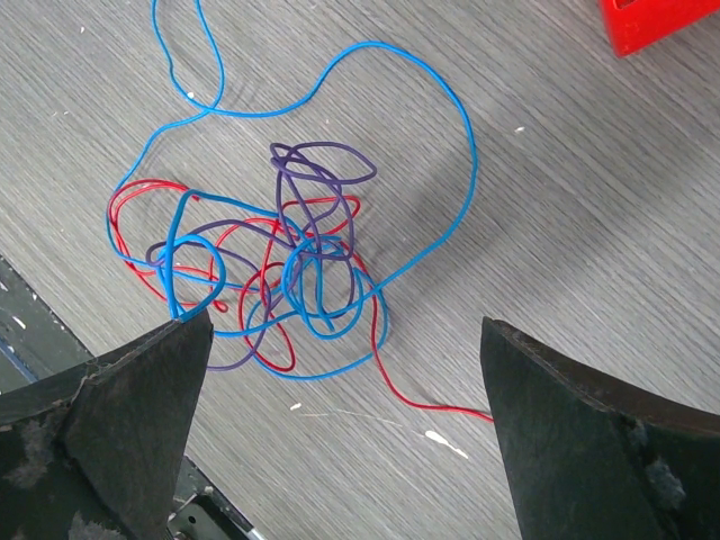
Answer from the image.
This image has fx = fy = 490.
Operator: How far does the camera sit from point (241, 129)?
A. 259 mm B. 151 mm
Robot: A. 259 mm
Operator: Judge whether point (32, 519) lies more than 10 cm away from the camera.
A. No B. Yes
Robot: A. No
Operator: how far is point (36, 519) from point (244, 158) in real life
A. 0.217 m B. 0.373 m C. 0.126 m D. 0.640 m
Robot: A. 0.217 m
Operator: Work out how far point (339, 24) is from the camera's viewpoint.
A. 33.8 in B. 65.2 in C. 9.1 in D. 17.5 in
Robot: C. 9.1 in
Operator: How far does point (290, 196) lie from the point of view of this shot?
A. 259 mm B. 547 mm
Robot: A. 259 mm
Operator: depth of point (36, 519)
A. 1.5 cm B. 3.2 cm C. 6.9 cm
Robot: C. 6.9 cm
